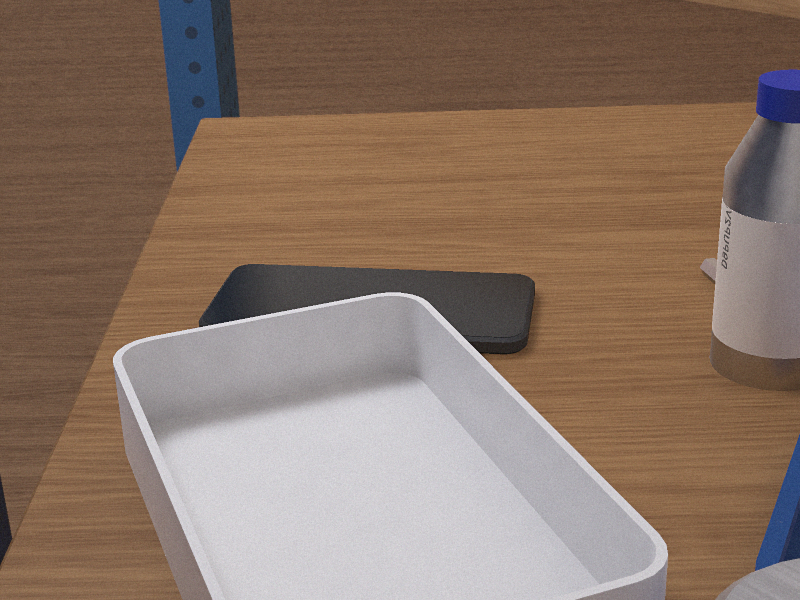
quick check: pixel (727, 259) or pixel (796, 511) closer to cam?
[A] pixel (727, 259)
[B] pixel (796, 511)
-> B
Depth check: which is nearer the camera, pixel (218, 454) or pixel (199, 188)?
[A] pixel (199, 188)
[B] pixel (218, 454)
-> B
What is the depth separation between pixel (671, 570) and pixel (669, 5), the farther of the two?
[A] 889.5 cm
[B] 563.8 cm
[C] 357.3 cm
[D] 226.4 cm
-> C
